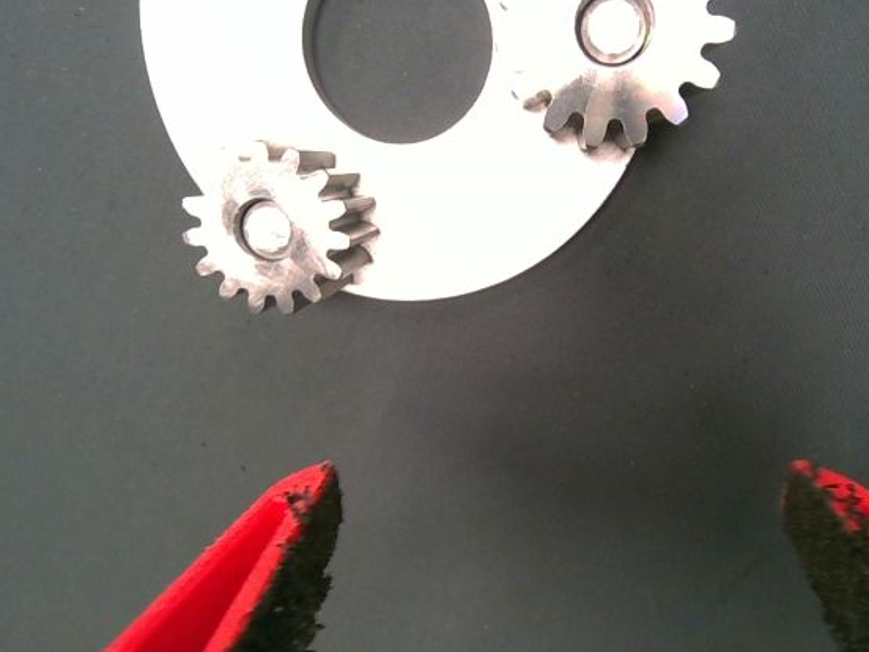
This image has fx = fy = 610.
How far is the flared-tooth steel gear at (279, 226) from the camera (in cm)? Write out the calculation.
Actual span: about 4.3 cm
Edges: (220, 292), (333, 169)
Apparent span = sqrt((333 - 220)^2 + (292 - 169)^2) = 167 px
Distance = focal length * actual span / apparent span = 610 * 4.3 / 167 = 15.7 cm
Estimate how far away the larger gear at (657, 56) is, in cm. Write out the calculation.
Actual span: about 3.9 cm
Edges: (548, 20), (718, 77)
Apparent span = sqrt((718 - 548)^2 + (77 - 20)^2) = 179 px
Distance = focal length * actual span / apparent span = 610 * 3.9 / 179 = 13.3 cm
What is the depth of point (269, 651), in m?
0.069
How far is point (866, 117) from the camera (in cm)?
16.9
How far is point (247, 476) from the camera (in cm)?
20.3
